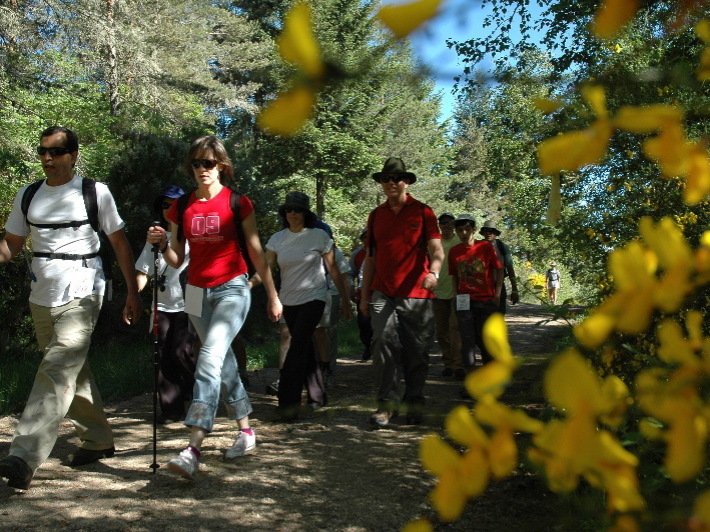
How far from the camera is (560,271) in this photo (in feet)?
104

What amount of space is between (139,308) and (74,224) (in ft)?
2.66

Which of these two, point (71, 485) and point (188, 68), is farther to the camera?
point (188, 68)

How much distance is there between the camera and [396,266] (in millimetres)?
5967

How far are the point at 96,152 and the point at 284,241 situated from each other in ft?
36.8

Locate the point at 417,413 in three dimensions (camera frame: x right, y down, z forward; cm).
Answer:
(12, 28, 144)

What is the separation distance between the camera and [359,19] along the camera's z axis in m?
1.13

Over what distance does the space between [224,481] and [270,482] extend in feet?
0.92

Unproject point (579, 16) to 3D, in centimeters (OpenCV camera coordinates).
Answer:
(128, -143, 426)

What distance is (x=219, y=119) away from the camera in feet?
96.6

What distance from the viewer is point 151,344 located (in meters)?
10.6

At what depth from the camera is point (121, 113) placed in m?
18.5

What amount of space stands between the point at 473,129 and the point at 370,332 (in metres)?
42.0

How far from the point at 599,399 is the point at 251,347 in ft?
36.4

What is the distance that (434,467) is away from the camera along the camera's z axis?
2.41ft

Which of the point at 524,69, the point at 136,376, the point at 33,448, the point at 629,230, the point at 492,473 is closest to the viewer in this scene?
the point at 492,473

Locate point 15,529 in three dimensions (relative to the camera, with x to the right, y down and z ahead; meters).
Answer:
(-1.70, 1.32, 3.79)

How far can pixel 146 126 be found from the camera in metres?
15.7

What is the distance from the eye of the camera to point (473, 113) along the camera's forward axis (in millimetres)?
2226

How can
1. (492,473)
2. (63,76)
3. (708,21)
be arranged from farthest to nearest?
1. (63,76)
2. (708,21)
3. (492,473)

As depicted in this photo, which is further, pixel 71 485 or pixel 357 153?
pixel 357 153

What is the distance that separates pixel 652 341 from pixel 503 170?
16.4m
